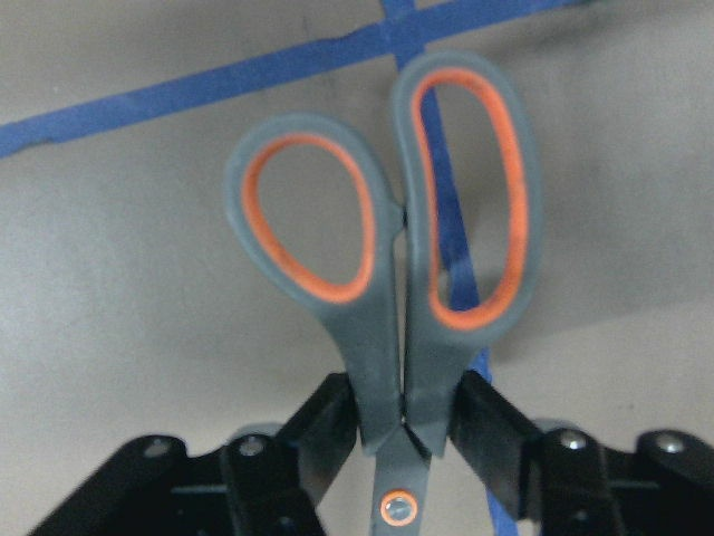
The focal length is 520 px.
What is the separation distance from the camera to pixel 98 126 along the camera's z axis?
0.573ft

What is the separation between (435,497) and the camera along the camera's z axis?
0.686ft

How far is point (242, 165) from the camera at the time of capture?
0.543 feet

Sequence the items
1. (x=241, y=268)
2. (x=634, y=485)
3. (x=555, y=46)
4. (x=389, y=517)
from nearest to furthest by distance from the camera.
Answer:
(x=634, y=485) → (x=389, y=517) → (x=555, y=46) → (x=241, y=268)

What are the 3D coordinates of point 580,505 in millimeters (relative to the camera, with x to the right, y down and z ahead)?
(35, 39, 84)

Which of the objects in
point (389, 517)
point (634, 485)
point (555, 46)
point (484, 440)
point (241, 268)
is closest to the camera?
point (634, 485)

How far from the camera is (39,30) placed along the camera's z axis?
16.8 centimetres

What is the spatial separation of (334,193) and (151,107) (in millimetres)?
67

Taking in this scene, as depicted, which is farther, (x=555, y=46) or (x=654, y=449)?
(x=555, y=46)

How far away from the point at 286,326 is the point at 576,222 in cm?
10.9

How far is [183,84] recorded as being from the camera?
171 mm

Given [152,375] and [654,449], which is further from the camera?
[152,375]

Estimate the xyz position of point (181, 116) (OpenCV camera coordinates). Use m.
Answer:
(-0.062, -0.050, 0.174)

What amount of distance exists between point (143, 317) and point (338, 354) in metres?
0.07

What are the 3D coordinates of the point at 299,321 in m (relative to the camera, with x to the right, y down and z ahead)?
(-0.024, 0.020, 0.191)

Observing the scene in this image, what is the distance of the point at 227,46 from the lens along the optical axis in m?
0.17

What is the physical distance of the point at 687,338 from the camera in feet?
0.62

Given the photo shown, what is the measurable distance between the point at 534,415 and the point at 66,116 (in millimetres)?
198

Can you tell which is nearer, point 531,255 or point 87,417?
point 531,255

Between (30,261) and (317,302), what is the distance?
122 millimetres

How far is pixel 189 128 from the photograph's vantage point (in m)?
0.17

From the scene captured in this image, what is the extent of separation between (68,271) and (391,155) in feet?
0.40

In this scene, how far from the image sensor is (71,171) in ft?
0.59
